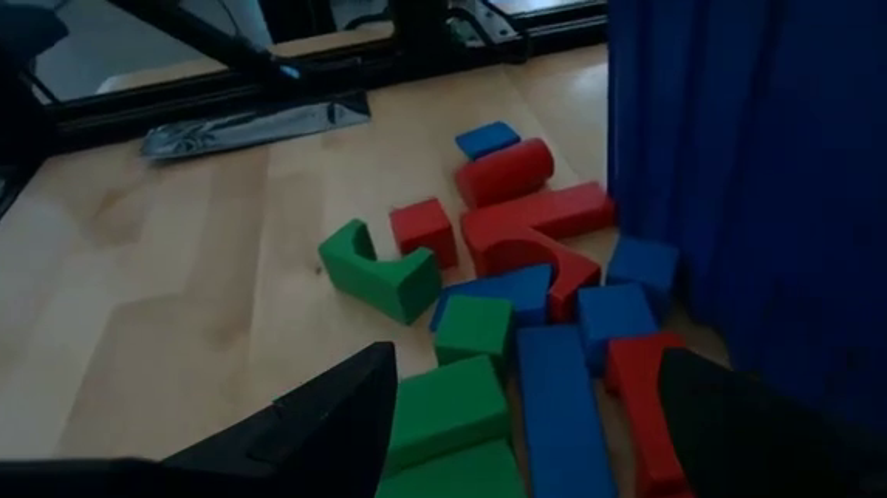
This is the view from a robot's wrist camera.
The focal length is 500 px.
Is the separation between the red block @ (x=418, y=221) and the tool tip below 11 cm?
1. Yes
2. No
2. No

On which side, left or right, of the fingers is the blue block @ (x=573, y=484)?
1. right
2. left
1. right

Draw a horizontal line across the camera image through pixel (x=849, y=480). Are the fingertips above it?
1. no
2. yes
2. yes

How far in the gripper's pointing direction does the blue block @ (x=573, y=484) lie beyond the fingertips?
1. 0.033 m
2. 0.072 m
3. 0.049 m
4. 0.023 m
3. 0.049 m

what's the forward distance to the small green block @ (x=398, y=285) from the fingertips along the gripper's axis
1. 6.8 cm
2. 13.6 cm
2. 13.6 cm

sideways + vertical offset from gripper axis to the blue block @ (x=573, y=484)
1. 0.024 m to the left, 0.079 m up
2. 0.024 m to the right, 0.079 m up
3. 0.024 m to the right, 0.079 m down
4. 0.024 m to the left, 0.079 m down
3. 0.024 m to the right, 0.079 m down

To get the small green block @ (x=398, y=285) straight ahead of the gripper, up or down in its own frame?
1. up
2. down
2. down

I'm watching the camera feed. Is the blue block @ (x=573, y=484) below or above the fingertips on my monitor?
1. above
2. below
2. below

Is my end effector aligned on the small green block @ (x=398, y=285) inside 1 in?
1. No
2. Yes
1. No

